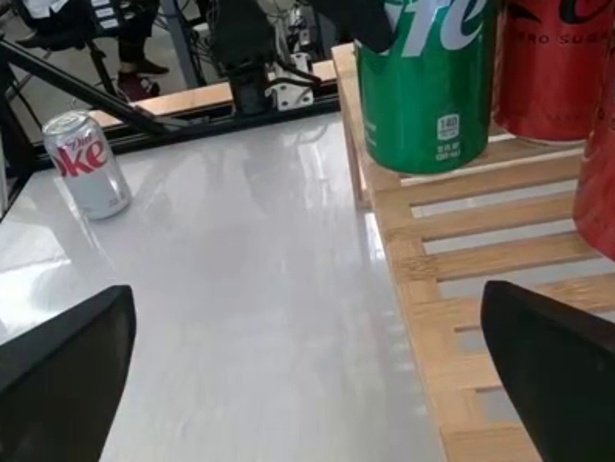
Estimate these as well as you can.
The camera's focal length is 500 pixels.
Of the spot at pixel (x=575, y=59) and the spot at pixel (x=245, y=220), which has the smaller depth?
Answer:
the spot at pixel (x=575, y=59)
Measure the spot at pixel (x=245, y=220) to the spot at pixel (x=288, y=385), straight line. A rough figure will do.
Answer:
22 centimetres
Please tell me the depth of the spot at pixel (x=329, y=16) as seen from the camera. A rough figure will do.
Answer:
23 centimetres
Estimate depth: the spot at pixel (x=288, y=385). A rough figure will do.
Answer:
39 centimetres
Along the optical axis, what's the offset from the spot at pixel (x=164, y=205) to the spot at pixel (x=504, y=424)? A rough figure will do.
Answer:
-45 centimetres
